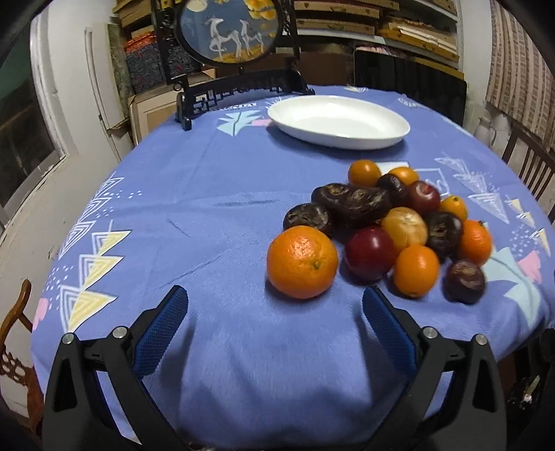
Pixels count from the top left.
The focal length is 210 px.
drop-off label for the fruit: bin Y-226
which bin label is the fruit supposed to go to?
bin Y-226
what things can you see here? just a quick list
fruit, a white dish, a table with a blue patterned cover, a black stand, chairs, a gripper
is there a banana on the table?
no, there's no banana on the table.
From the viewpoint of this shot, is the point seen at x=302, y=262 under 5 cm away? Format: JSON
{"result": false}
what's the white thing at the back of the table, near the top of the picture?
it's a shallow white oval dish.
